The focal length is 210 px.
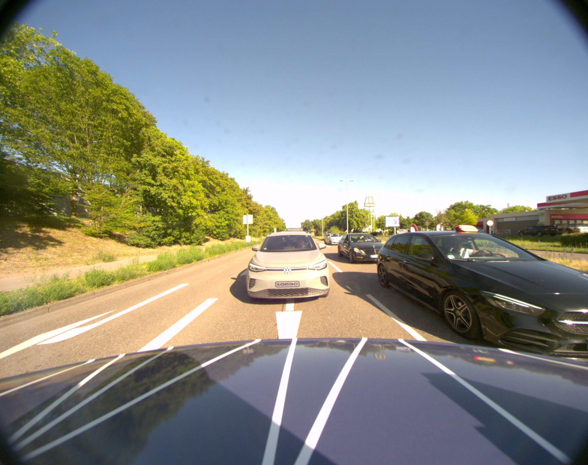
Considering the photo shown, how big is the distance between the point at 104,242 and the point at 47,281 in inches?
281

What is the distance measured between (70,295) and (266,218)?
60630 millimetres

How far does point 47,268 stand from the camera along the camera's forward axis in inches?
326

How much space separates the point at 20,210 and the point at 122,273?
34.4ft

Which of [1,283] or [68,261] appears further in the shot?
[68,261]

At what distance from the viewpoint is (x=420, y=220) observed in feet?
210

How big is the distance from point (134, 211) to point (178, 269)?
12.5 meters

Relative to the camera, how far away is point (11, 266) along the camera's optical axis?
779 centimetres

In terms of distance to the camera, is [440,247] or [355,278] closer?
[440,247]

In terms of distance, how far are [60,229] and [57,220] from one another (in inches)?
51.7

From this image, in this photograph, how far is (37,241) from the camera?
10177 millimetres

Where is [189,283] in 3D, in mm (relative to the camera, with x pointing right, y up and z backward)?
(-3784, -1760, -7428)

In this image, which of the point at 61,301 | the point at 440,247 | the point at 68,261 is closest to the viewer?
the point at 440,247

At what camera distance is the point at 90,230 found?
1336 centimetres

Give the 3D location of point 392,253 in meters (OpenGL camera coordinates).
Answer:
(2.48, -0.47, -5.27)

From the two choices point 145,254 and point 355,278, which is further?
point 145,254

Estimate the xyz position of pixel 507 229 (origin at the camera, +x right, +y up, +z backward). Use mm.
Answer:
(41333, 1032, -40134)

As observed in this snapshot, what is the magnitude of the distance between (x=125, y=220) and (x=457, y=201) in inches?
3358

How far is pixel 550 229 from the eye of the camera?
95.2ft

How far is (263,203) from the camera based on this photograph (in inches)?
3117

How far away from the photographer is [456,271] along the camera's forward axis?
10.4 feet

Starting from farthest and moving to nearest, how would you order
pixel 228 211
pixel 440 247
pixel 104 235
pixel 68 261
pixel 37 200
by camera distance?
pixel 228 211
pixel 104 235
pixel 37 200
pixel 68 261
pixel 440 247

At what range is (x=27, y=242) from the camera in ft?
31.9
